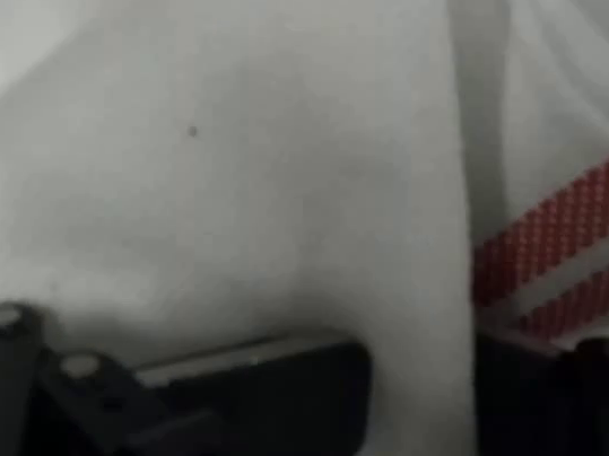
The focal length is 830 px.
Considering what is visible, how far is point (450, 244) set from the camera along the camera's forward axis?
14.4 cm

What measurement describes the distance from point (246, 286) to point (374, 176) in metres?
0.029

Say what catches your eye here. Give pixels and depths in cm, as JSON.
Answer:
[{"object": "rumpled white cloth towel", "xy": [176, 208], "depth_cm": 14.3}]

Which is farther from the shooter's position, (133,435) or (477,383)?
(477,383)

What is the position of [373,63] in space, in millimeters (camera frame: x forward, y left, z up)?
(139, -11, 27)

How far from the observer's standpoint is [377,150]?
14.3 cm

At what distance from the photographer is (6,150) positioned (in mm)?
137

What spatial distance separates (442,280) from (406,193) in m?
0.016

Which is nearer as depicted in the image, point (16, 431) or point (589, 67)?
point (16, 431)

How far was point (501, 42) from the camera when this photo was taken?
14.7 centimetres

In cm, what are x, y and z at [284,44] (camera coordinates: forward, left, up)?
(13.9, 0.4, 3.1)

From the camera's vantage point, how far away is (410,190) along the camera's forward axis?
5.64 inches

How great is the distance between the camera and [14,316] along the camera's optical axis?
131 mm

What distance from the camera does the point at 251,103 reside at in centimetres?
14.2

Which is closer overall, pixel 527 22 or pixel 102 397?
pixel 102 397

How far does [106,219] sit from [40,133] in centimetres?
1.9

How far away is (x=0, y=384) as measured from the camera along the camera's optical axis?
0.112m

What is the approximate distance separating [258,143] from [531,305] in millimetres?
61
